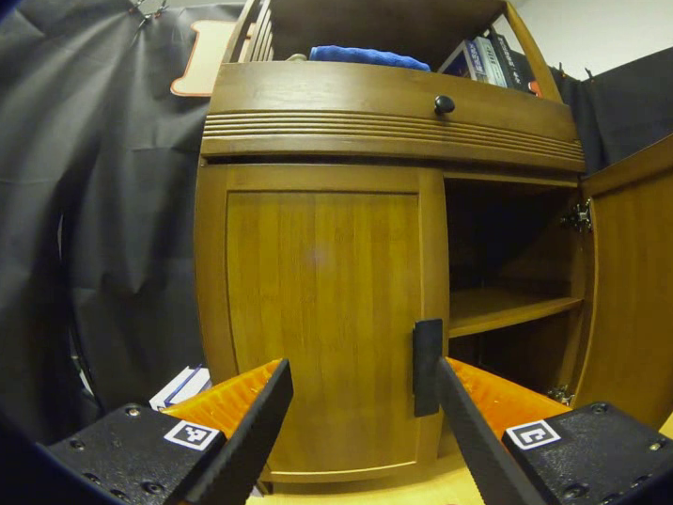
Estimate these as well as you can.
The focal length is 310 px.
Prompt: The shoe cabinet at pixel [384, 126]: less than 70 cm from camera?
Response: Yes

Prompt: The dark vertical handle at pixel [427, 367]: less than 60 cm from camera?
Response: Yes

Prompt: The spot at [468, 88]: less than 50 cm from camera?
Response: Yes

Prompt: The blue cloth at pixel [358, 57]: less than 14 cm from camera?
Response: No

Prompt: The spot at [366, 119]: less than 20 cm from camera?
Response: No

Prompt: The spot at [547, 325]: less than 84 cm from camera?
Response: Yes

